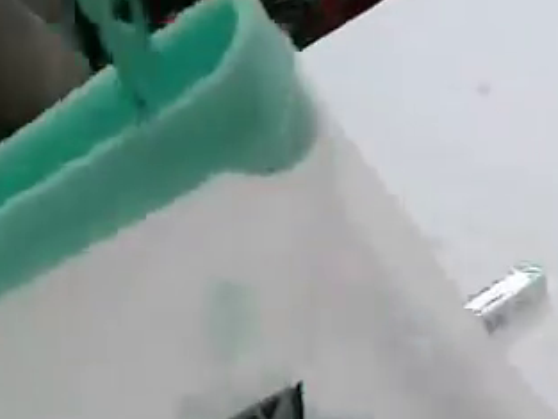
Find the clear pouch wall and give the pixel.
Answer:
[134, 378]

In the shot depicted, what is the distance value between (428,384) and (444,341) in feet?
0.089

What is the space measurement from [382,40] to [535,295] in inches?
13.05

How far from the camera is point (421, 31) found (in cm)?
65.1

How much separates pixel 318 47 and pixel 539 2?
0.596ft

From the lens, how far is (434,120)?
1.768 ft

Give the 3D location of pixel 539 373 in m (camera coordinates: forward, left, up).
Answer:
(0.345, -0.115, -0.072)

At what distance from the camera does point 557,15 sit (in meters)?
0.614

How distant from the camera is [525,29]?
0.609m

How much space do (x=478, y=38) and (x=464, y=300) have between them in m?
0.296

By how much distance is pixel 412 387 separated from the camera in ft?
1.136

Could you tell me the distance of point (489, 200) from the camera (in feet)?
1.486

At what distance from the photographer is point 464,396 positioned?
1.103ft

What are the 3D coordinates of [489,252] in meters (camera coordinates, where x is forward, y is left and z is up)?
(0.417, -0.111, -0.022)

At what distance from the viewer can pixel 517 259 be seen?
40.7 cm
